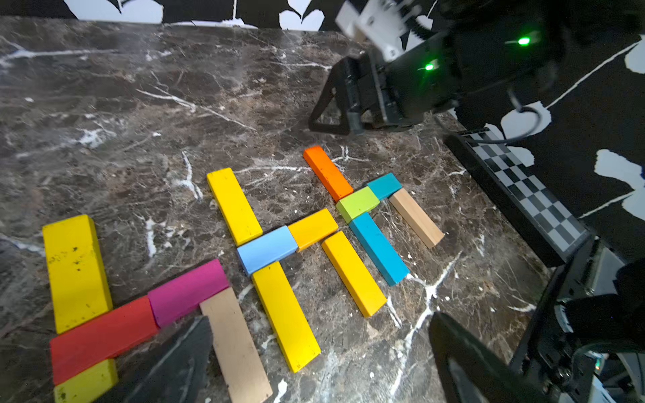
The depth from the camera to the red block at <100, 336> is 17cm.
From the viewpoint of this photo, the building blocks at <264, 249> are 24cm away.
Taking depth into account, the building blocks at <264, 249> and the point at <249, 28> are 49cm apart.
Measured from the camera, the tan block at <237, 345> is 19cm away.
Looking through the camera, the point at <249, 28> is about 50cm away.
